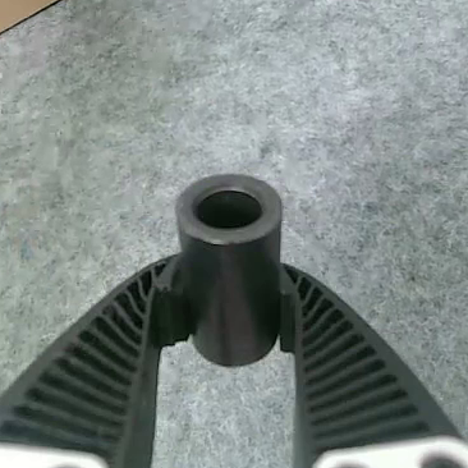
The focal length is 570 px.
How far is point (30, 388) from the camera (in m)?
0.085
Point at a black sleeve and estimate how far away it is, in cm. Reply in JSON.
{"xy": [230, 264], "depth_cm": 9.9}
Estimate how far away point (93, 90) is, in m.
0.288
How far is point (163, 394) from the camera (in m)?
0.224
